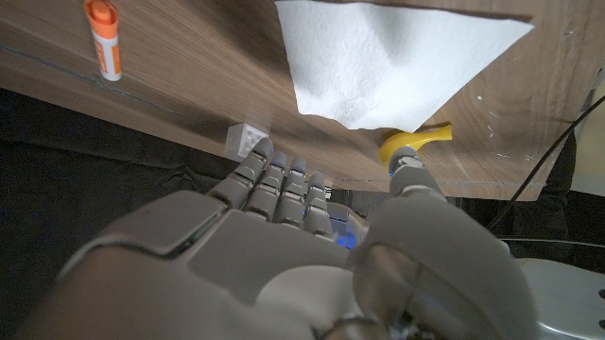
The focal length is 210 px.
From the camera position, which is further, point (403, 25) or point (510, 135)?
point (510, 135)

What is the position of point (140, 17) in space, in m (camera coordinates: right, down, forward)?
(-0.134, -0.120, 0.170)

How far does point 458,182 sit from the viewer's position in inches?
19.86

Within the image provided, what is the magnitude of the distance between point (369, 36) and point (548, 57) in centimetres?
12.2

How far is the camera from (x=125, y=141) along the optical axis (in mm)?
525

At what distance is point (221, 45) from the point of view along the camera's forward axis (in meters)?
0.186

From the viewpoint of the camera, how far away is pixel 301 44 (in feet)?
0.551

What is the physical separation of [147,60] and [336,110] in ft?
0.705

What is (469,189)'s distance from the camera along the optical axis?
1.780 ft

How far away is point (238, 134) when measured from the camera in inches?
14.22

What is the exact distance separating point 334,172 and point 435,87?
1.489 feet

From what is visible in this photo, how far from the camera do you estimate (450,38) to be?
0.460ft

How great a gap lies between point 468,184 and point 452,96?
397mm

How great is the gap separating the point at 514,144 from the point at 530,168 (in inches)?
4.87

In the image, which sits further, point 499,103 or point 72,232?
point 72,232

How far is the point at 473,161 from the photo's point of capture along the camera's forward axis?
36.2 centimetres

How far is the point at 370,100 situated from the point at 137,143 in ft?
1.953

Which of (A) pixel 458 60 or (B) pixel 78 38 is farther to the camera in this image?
(B) pixel 78 38

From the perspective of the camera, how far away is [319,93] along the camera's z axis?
0.230m

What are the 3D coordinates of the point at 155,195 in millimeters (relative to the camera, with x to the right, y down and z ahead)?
(-408, 47, 568)

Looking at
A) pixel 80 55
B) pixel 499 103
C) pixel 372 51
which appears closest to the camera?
pixel 372 51

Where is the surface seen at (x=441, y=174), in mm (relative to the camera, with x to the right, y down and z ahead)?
(298, -6, 462)

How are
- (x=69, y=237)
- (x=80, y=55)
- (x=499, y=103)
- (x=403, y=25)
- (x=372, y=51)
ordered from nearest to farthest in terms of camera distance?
(x=403, y=25)
(x=372, y=51)
(x=499, y=103)
(x=80, y=55)
(x=69, y=237)
